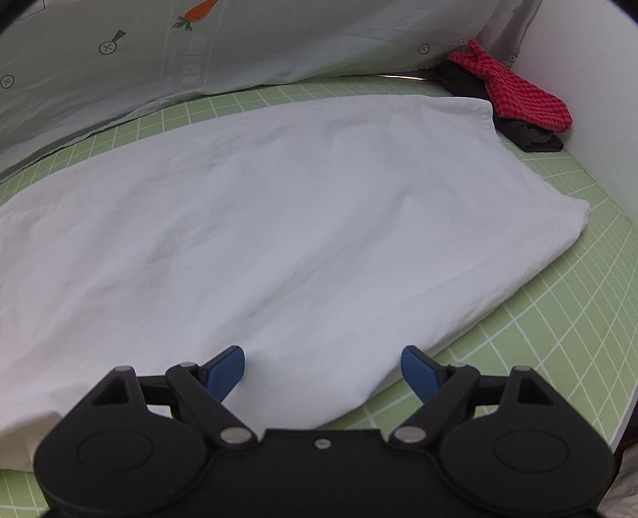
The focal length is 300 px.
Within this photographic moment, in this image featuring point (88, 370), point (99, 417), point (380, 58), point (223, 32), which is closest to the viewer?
point (99, 417)

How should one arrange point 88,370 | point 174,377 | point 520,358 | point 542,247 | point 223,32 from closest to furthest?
point 174,377 → point 88,370 → point 520,358 → point 542,247 → point 223,32

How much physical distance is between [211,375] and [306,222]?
145 millimetres

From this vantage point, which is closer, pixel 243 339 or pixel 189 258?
pixel 243 339

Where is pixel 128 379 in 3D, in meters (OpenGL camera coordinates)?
(-0.061, -0.031, -0.073)

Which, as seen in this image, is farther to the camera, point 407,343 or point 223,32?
point 223,32

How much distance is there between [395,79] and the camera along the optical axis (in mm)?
504

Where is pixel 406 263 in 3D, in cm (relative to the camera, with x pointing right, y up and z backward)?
(5.9, 1.1, -21.5)

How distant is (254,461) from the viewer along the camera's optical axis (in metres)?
0.048

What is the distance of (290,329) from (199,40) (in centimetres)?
42.9

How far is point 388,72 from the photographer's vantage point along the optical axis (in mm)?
490

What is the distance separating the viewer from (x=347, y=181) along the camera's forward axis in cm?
24.7

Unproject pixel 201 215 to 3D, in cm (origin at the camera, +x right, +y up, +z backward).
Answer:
(-9.6, 4.8, -21.1)

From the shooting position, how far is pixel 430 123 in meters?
0.352

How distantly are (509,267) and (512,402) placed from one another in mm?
189

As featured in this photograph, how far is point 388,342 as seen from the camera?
0.572 ft

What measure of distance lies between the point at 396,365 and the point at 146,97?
0.487m

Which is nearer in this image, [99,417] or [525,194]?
[99,417]

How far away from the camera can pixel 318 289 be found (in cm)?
19.5

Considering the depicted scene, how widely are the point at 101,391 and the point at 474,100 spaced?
55.0cm

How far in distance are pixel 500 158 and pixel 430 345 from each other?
33.4 cm

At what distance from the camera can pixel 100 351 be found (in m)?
0.154

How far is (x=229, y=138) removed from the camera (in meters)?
0.269
